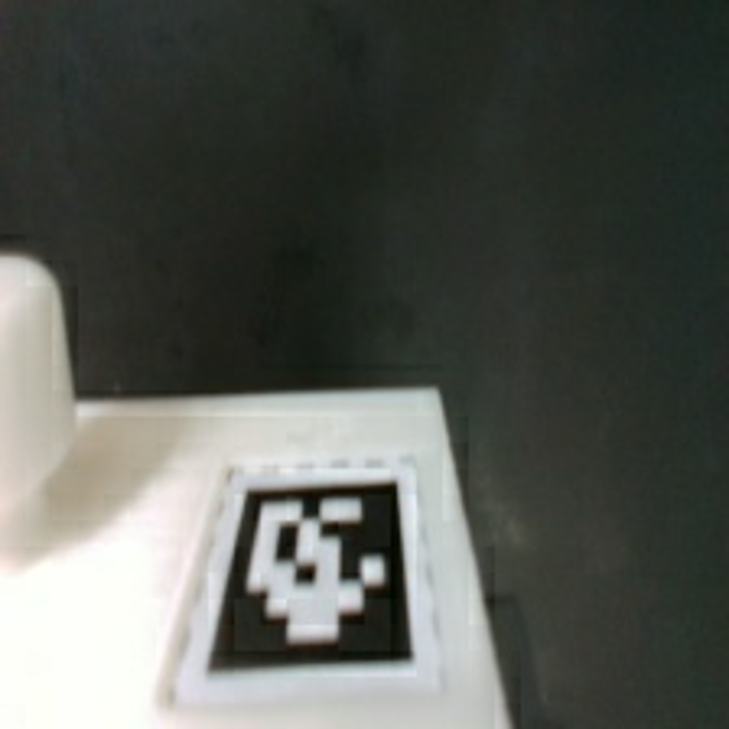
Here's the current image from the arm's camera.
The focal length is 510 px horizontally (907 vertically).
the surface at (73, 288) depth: 0.128 metres.
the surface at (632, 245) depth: 0.130 metres.
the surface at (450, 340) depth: 0.133 metres.
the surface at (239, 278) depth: 0.129 metres.
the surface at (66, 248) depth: 0.126 metres.
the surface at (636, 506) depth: 0.144 metres.
